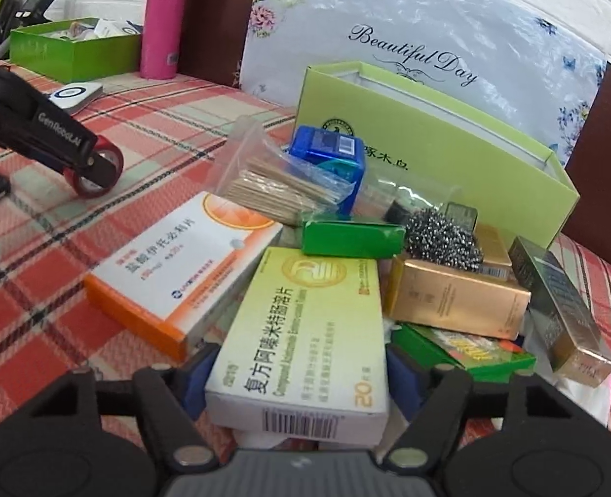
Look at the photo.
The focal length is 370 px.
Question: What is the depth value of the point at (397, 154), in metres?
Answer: Approx. 0.321 metres.

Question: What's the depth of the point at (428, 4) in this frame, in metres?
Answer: Approx. 0.365 metres.

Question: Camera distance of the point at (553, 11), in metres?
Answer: Approx. 0.311 metres.

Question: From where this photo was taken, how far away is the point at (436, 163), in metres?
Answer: Approx. 0.308 metres.

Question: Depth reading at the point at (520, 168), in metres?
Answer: Approx. 0.272 metres.

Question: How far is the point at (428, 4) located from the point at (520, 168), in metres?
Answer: Approx. 0.256 metres.

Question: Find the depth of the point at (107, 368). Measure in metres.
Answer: Approx. 0.147 metres.

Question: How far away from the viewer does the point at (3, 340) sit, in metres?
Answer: Approx. 0.136 metres.

